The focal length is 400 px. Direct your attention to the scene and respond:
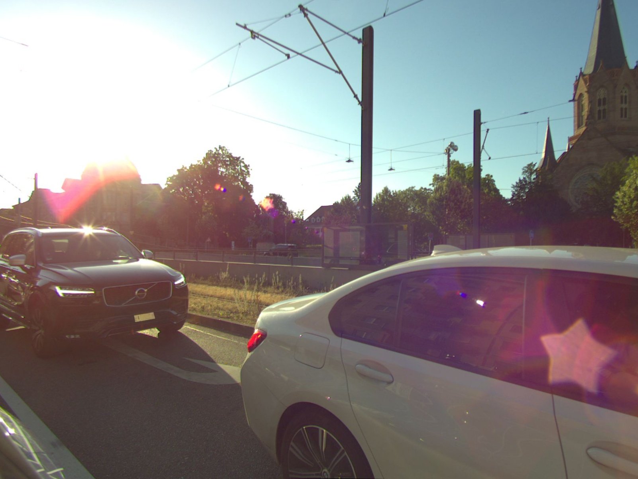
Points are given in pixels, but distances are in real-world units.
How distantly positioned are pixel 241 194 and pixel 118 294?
225 feet

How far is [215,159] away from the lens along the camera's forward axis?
7374 centimetres

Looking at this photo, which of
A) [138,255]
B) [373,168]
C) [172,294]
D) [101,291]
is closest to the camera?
[101,291]

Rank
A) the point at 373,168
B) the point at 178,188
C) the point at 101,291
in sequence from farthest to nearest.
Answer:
the point at 178,188
the point at 373,168
the point at 101,291

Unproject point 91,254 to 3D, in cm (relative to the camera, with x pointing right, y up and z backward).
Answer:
(-411, -27, -743)

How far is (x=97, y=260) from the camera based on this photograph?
24.1 feet

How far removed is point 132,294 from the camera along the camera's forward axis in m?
5.62

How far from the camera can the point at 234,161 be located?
7704cm

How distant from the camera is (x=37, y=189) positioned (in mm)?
35903

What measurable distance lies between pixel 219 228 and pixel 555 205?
58.2 m

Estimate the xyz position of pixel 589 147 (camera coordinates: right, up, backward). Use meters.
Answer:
(52.96, 17.50, -75.14)

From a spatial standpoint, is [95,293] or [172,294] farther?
[172,294]

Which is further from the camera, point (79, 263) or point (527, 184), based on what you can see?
point (527, 184)

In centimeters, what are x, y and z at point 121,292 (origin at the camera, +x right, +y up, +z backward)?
(-267, -70, -553)

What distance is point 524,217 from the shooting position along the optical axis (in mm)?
59982

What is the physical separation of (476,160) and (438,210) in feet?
62.0

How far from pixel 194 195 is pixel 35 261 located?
73.9 meters

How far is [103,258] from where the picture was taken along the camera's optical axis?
7.44 metres

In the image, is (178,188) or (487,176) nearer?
(487,176)

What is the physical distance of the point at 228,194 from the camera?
2796 inches

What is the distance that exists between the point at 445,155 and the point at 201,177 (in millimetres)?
45533

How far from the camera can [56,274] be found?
548cm

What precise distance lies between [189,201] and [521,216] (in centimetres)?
5845
